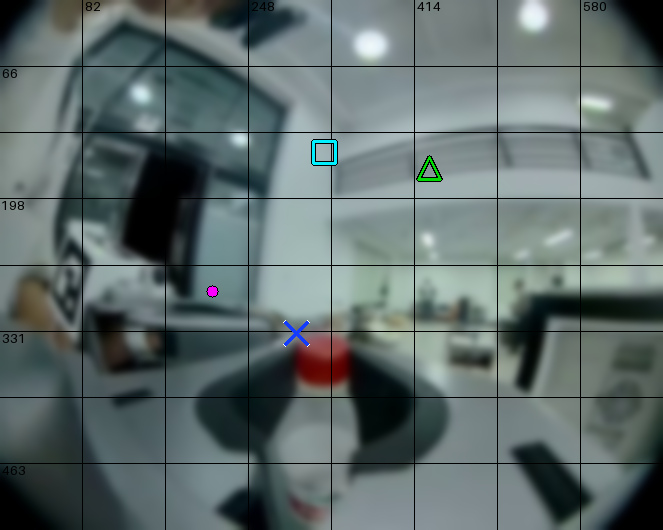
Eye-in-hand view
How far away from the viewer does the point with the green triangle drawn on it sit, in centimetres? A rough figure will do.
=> Roughly 238 cm
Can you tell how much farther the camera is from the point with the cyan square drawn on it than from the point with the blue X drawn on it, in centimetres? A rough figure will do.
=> Roughly 102 cm
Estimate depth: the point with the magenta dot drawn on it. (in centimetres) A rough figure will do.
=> Roughly 203 cm
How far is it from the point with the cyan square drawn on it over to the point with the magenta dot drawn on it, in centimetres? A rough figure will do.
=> Roughly 334 cm
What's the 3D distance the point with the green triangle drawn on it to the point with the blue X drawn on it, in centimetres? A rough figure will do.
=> Roughly 328 cm
